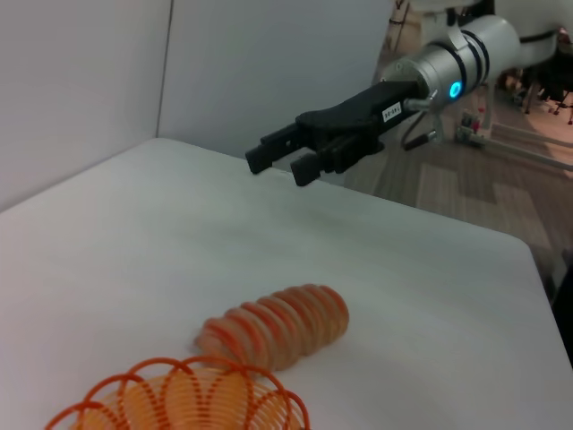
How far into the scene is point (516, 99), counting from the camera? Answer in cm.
~507.5 cm
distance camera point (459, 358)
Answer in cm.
~48.8 cm
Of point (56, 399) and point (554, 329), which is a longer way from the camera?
point (554, 329)
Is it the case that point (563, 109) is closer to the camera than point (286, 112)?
nope
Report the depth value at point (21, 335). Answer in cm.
~40.5 cm
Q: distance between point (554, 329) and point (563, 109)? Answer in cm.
~498.9 cm
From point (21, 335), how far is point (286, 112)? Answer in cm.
~53.2 cm
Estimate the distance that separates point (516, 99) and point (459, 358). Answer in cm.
~515.4 cm
